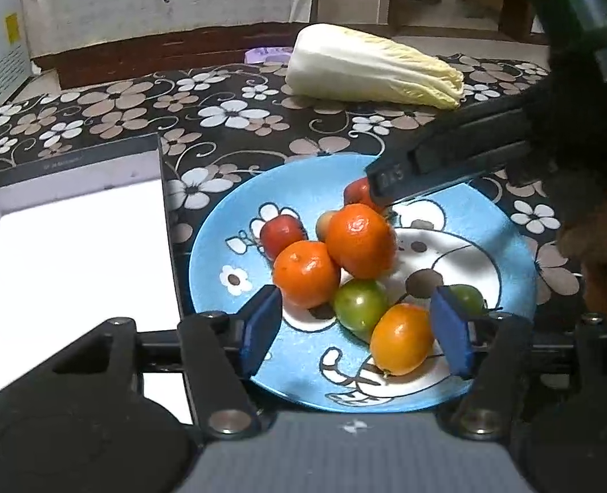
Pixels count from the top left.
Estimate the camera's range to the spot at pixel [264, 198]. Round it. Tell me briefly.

The distance between the lens and the spot at pixel [264, 198] is 30 cm.

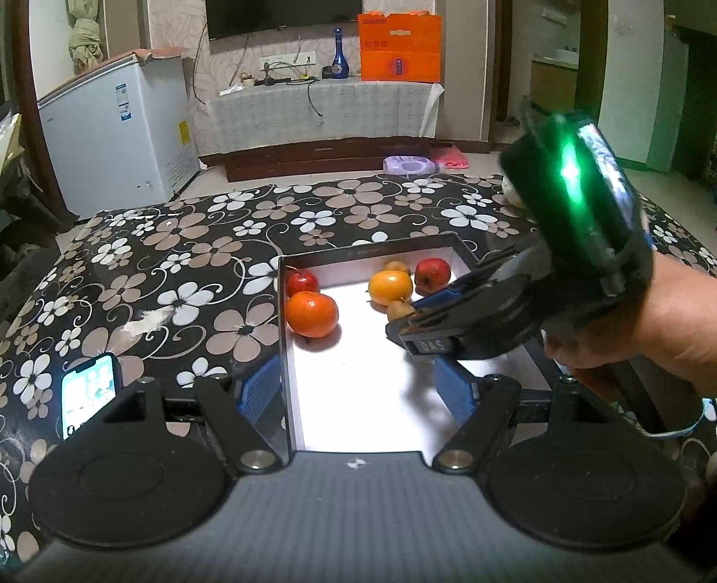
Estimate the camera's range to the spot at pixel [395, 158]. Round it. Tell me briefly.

The distance between the lens and the spot at pixel [395, 158] is 168 cm.

